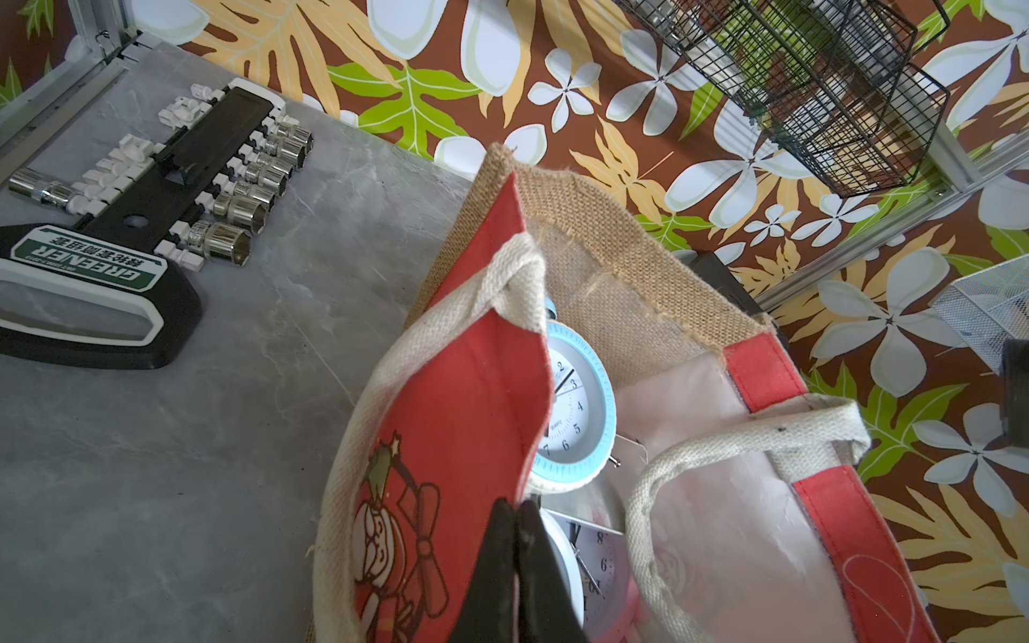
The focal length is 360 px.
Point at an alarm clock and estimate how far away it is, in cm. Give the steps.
Pixel: (576, 443)
Edges: (567, 491), (586, 341)
Size in the image = sqrt((586 - 567)^2 + (491 - 341)^2) = 151 px
Real size ≈ 7.3 cm
Distance = focal length * real size / size in the image = 360 * 7.3 / 151 = 17.4 cm
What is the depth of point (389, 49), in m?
0.44
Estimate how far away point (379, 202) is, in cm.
42.9
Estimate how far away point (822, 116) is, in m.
0.50
